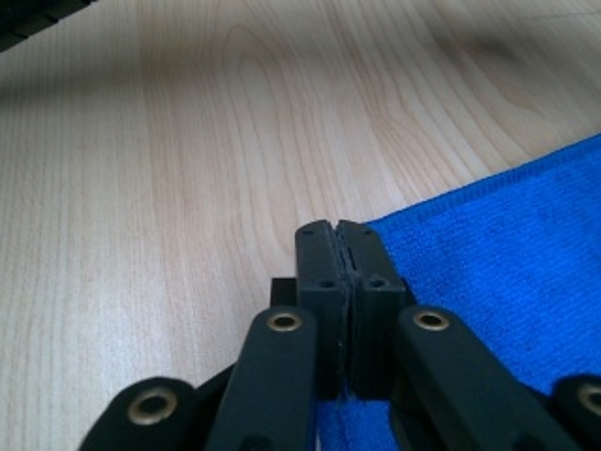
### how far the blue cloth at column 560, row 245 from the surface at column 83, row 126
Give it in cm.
~18.6cm

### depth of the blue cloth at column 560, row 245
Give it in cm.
Depth: 14.9cm.

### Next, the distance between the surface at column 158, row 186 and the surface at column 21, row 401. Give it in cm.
Best guess: 7.6cm.

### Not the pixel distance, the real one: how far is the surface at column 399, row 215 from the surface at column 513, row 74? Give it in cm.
Looks like 11.7cm.

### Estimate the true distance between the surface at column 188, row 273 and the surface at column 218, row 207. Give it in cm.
About 2.7cm, straight-line.

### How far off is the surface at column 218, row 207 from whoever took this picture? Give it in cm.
Approximately 14.7cm.

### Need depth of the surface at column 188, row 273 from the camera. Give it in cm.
The camera is 13.3cm from the surface at column 188, row 273.

